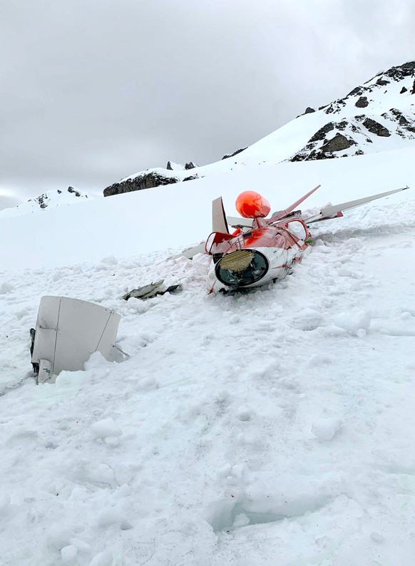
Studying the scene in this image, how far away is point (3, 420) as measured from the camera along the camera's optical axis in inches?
105

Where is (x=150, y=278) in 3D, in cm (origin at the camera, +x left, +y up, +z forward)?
(118, 10, 710)

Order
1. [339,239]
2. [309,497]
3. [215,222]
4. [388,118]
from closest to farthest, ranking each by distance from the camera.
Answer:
[309,497] < [215,222] < [339,239] < [388,118]

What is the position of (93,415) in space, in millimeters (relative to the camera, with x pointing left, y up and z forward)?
(912, -1054, 2740)

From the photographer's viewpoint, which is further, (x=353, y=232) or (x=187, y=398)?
(x=353, y=232)

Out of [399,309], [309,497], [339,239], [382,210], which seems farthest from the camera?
[382,210]

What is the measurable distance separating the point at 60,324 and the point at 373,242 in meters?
6.19

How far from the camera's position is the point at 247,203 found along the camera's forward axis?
7277 millimetres

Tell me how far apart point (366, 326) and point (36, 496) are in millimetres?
3327

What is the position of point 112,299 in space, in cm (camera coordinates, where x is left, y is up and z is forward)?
(166, -28, 600)

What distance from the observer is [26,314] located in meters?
5.34

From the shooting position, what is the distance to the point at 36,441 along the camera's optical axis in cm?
243

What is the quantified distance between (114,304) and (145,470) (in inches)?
143

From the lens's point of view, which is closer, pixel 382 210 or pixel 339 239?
pixel 339 239

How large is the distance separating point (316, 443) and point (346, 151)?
73832 millimetres

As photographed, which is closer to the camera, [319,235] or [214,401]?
[214,401]

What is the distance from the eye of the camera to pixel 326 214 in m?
8.14

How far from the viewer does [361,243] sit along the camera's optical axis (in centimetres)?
678

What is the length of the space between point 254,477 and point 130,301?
3901 millimetres

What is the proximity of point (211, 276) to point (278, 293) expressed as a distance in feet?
3.47

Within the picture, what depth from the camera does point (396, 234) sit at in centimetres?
728

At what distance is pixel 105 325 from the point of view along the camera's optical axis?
3.46 meters

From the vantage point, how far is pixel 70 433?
2.53m
